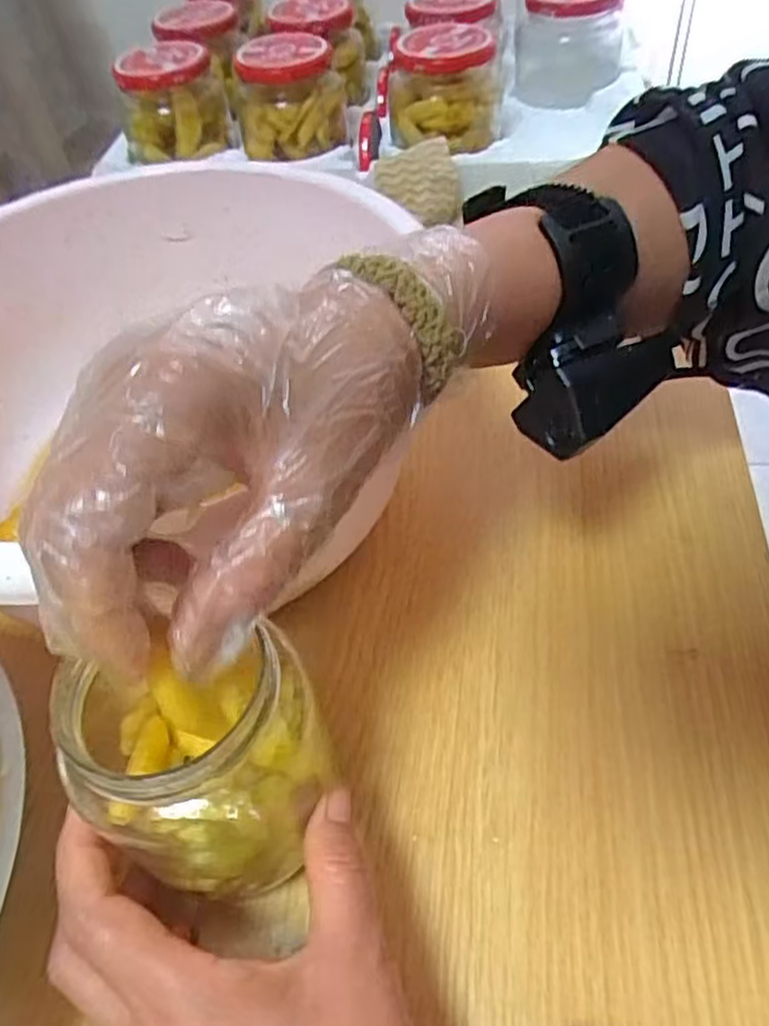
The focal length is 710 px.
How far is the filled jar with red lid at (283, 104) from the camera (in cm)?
53.0
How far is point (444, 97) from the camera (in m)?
0.489
